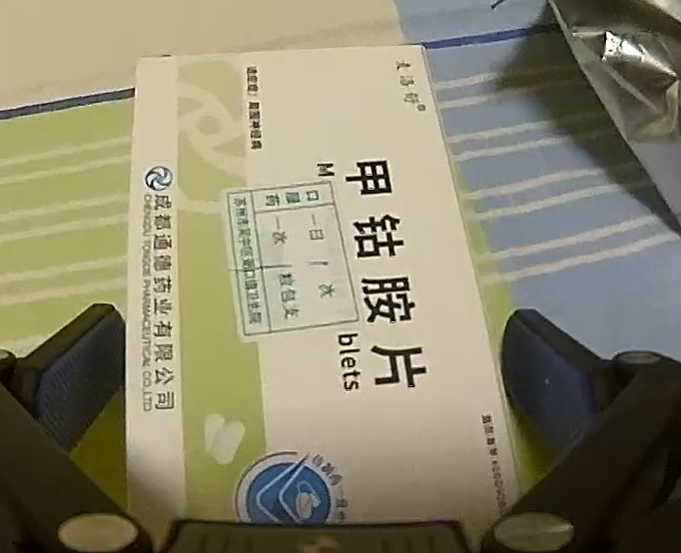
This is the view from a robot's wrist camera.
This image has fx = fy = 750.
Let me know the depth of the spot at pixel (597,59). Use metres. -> 0.16
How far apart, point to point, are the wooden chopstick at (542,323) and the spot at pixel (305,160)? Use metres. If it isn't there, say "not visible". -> not visible
